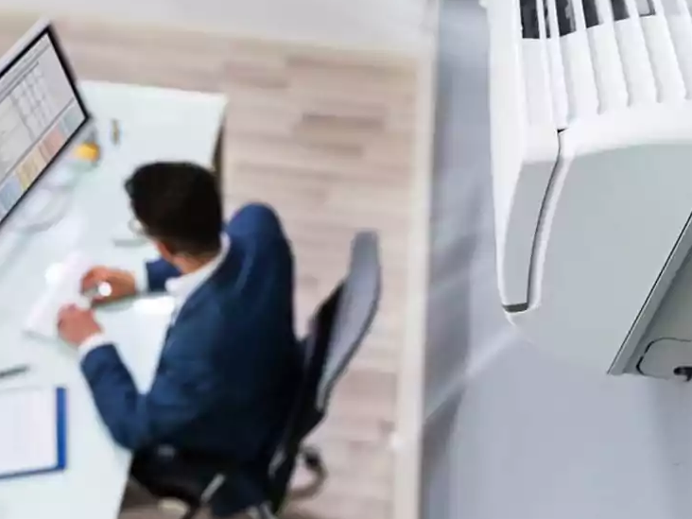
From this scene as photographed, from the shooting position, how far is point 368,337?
8.77 feet

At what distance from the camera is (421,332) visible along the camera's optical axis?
8.57 feet

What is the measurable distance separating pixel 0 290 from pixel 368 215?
4.66ft

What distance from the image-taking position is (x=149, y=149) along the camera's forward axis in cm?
211

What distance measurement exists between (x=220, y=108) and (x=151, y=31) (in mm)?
1473

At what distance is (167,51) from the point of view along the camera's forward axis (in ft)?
11.4

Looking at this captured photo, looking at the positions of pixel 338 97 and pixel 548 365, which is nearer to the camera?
pixel 548 365

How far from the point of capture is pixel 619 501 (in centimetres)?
104

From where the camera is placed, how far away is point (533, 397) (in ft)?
4.47

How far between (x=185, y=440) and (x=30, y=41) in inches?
33.0

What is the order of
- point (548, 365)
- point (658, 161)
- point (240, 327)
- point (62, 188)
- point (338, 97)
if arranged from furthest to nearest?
point (338, 97)
point (62, 188)
point (240, 327)
point (548, 365)
point (658, 161)

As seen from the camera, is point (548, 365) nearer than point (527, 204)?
No

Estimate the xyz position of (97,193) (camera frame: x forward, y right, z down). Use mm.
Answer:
(2010, -536, -142)

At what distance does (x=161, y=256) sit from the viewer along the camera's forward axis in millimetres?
1856

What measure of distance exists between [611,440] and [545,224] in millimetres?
361

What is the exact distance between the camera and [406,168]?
10.4 feet

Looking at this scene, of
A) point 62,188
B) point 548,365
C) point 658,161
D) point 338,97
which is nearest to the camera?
point 658,161

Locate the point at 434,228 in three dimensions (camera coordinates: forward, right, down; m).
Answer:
(2.68, 0.24, -0.09)

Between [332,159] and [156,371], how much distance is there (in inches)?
62.8

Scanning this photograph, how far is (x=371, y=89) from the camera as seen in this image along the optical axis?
135 inches

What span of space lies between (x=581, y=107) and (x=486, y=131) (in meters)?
1.18

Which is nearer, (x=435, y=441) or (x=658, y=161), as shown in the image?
(x=658, y=161)

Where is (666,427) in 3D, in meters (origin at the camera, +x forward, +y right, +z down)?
(0.95, 0.30, 0.16)
